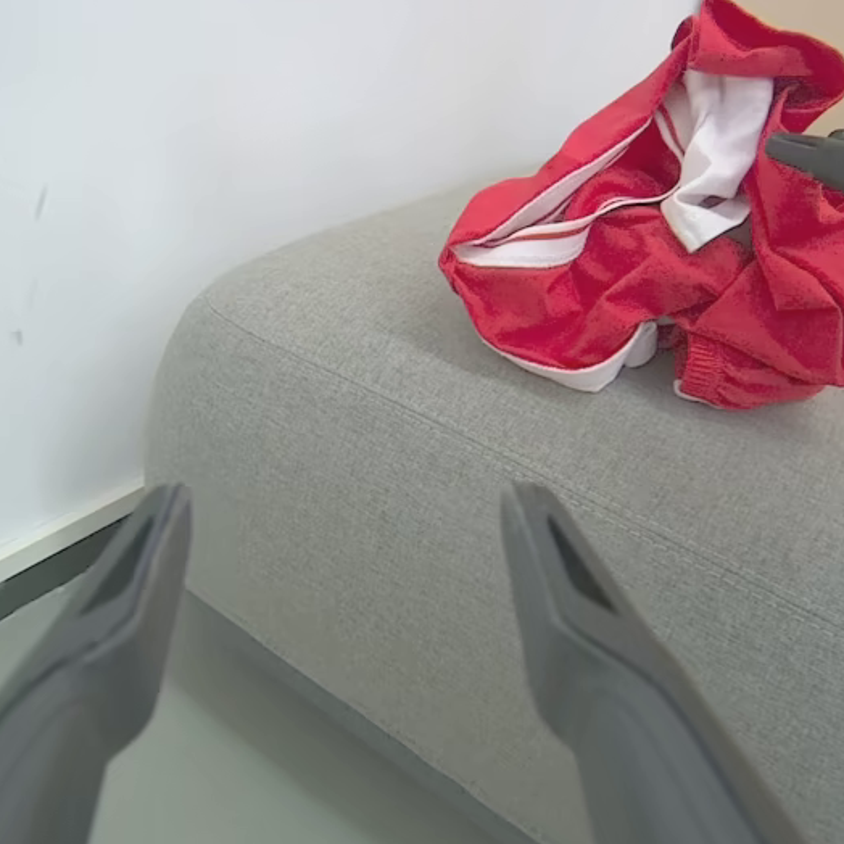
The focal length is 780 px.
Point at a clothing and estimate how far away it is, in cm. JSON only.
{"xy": [608, 264], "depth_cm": 41.3}
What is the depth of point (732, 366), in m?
0.39
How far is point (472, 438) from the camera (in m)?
0.42
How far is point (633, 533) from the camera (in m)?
0.38
